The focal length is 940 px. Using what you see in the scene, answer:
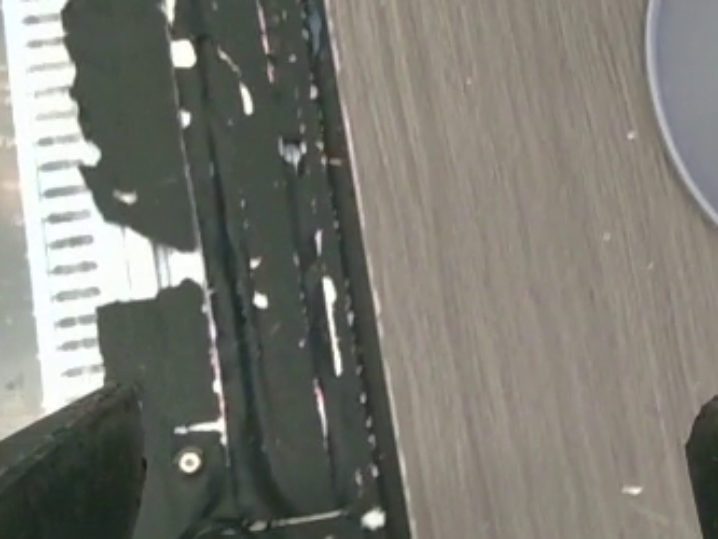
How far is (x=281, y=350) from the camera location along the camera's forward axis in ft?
1.287

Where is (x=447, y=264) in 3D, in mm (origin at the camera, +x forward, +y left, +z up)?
(404, -39, 2)

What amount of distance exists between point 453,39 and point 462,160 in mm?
57

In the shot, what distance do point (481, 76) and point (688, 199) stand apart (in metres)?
0.109

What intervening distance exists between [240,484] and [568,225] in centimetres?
17.9

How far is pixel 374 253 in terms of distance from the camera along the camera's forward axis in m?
0.403

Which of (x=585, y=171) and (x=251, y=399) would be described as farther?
(x=585, y=171)

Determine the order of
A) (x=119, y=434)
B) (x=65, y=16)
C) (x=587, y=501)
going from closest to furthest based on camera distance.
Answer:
1. (x=119, y=434)
2. (x=587, y=501)
3. (x=65, y=16)

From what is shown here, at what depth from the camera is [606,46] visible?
1.398 ft

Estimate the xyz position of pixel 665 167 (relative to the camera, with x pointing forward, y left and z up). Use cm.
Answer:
(41.6, -14.0, 4.7)

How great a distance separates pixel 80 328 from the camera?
0.390 meters

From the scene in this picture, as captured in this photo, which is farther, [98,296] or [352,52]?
[352,52]

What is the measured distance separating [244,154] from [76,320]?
0.098 meters

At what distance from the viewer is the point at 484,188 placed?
16.17 inches

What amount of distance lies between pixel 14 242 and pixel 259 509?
0.149 metres

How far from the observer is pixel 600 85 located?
422mm

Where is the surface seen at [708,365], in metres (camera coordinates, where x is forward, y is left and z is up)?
(0.400, -0.155, -0.042)

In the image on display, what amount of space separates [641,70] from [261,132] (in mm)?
176

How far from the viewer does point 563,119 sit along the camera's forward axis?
0.418 meters

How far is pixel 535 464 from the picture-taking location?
388 millimetres

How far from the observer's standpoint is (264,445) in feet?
1.260

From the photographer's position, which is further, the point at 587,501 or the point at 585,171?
the point at 585,171

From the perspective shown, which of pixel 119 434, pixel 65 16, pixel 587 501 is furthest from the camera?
pixel 65 16
